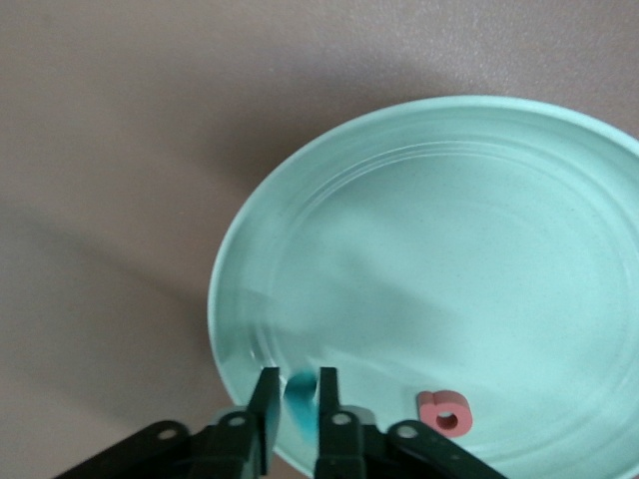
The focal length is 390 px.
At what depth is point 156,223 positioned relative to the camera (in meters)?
0.181

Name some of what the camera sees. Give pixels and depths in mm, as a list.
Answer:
- green plate (560, 221): 149 mm

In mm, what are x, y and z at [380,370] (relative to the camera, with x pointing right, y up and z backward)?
(28, -62, -188)

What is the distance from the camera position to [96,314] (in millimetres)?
207

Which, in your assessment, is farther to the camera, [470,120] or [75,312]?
[75,312]

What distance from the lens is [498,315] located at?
16.8cm

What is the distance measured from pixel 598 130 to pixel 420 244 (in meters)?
0.071

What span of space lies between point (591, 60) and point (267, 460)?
0.175 m

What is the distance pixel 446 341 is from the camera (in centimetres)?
17.7

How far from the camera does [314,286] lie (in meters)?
0.175

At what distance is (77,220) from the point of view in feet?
0.613

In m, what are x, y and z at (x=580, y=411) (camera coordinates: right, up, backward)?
(0.117, -0.076, -0.174)

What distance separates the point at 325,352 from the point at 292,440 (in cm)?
4.9

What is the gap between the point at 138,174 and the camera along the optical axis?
0.173 m

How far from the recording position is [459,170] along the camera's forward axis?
146 millimetres

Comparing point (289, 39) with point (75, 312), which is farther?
point (75, 312)

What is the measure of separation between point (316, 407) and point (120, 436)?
0.548 feet

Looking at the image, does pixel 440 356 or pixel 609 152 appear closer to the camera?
pixel 609 152
